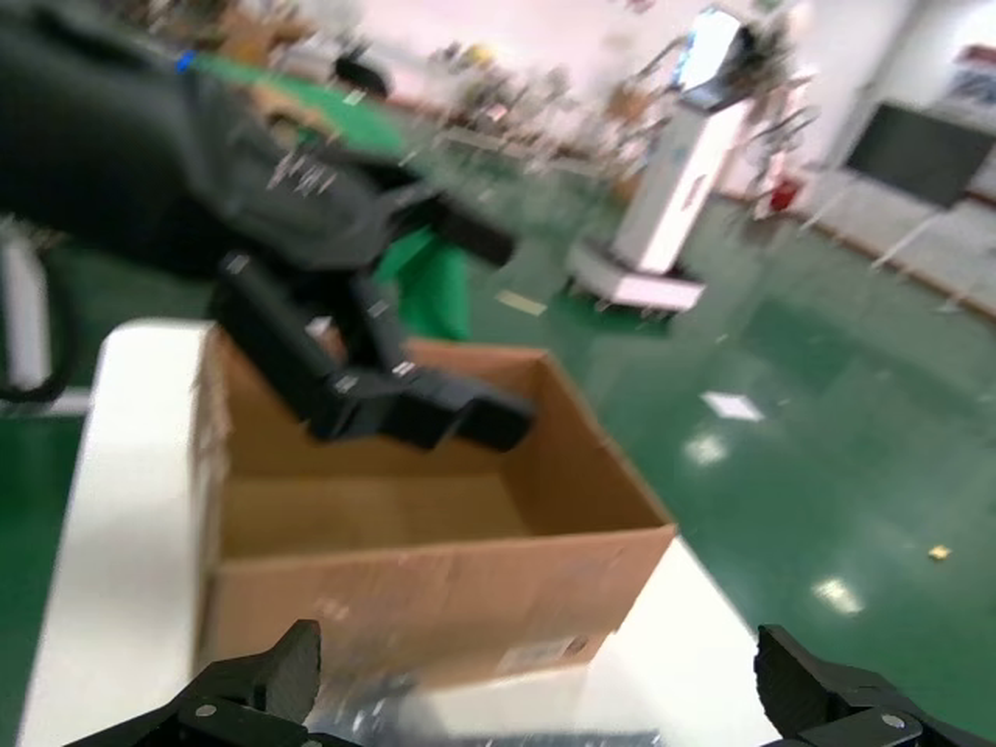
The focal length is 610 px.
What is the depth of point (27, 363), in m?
1.621
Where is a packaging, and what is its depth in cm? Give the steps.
Position in the image: (461, 561)
Endpoints: (206, 506), (673, 529)
Size in the image = √((673 − 206)² + (529 − 506)²) = 468 px
True size ≈ 30.3 cm
Depth = focal length × true size / size in the image = 610 × 30.3 / 468 = 39.5 cm
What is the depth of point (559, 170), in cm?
552.8
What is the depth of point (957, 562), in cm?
219.0
